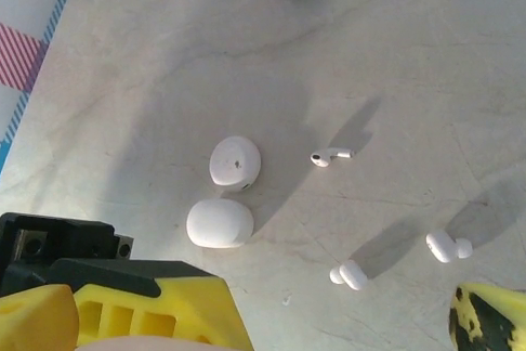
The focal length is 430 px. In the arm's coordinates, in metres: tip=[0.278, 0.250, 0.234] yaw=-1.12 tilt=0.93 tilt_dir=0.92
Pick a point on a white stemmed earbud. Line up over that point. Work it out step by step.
White stemmed earbud: pixel (349, 274)
Spot straight below the gripper: (445, 298)
Error right in the picture ≈ -0.058 m
Error up in the picture ≈ 0.017 m
Picture right, in the arm's axes = (cos(yaw), sin(yaw)) = (cos(-1.12), sin(-1.12)) = (0.436, -0.900)
Picture up, in the arm's axes = (-sin(yaw), cos(yaw)) = (0.900, 0.436)
Move = error right · picture right + error up · picture up = -0.058 · (0.436, -0.900) + 0.017 · (0.900, 0.436) = (-0.010, 0.060) m
Goal = tip + move = (0.278, 0.250) + (-0.010, 0.060) = (0.268, 0.310) m
Length of the move = √((-0.010)² + 0.060²) = 0.061 m
Lined up before the move (within 0.02 m)? 0.061 ≥ 0.02, so no
